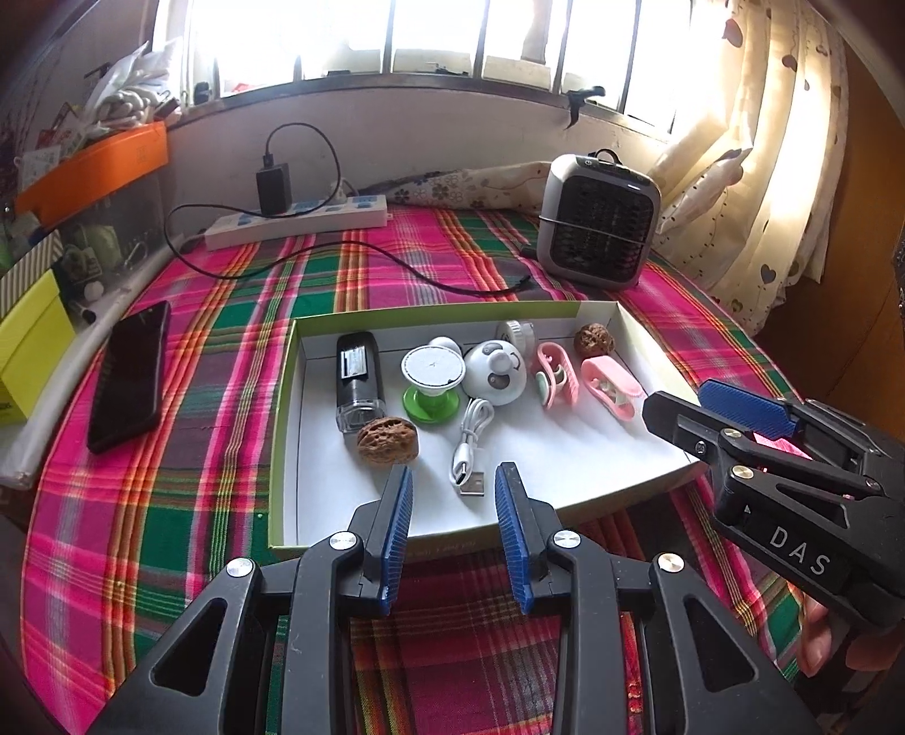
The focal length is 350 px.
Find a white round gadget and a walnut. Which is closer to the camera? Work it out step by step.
White round gadget: at (495, 366), depth ≈ 20.1 cm
Walnut: at (388, 440), depth ≈ 15.7 cm
Comparison: 15.7 < 20.1
Closer: walnut
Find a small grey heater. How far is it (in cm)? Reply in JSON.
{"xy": [601, 210], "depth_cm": 28.0}
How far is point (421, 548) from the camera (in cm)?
12.4
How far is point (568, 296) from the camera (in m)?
0.312
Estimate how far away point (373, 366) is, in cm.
19.5
